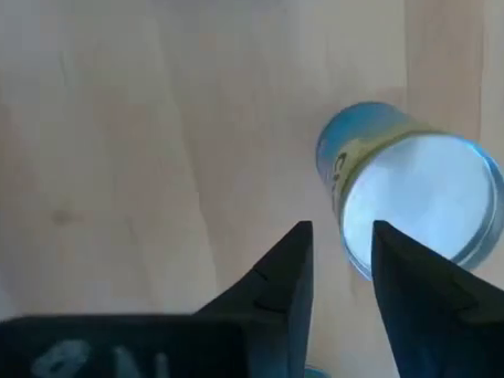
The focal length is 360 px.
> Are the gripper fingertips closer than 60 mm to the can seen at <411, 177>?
Yes.
